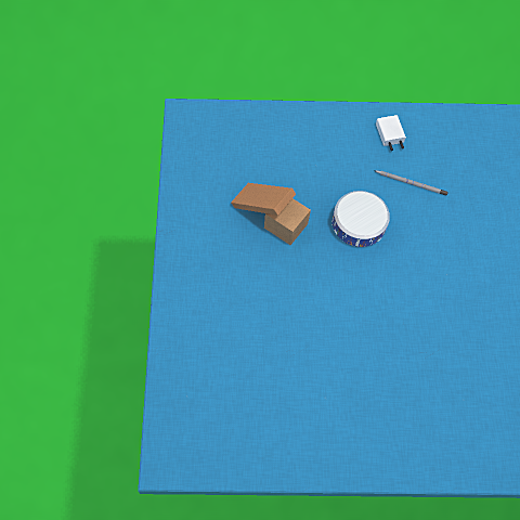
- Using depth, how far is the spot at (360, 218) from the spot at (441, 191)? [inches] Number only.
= 6.2
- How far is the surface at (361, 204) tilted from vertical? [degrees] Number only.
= 90
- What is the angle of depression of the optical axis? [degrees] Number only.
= 64
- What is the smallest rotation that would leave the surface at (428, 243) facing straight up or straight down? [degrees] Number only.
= 0
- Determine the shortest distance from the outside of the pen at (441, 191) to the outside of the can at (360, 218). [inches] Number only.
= 2.2
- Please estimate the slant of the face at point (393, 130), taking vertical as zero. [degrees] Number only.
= 90
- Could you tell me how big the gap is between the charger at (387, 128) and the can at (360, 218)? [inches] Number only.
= 4.1
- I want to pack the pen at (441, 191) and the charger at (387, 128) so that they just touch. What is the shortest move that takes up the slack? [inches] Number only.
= 1.6
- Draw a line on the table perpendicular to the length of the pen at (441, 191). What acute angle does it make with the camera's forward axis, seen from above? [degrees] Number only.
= 20
